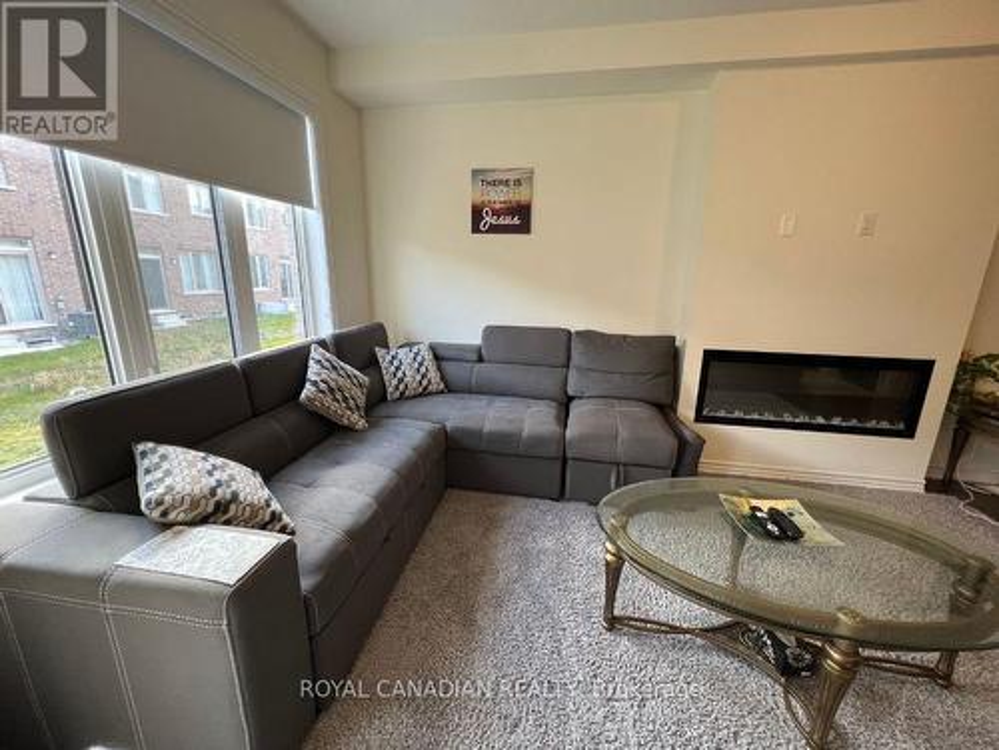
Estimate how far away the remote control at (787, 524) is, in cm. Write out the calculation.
Opposite edges: (769, 507), (799, 540)
Physical size across the line of sight ≈ 15.6 cm
Size in pixels = √((799 − 769)² + (540 − 507)²) = 45 px
Focal length ≈ 410 px
Depth = focal length × physical size ÷ size in pixels = 410 × 15.6 ÷ 45 = 142.1 cm
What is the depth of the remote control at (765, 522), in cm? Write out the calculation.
Opposite edges: (752, 504), (776, 540)
Physical size across the line of sight ≈ 15.2 cm
Size in pixels = √((776 − 752)² + (540 − 504)²) = 43 px
Depth = focal length × physical size ÷ size in pixels = 410 × 15.2 ÷ 43 = 144.9 cm
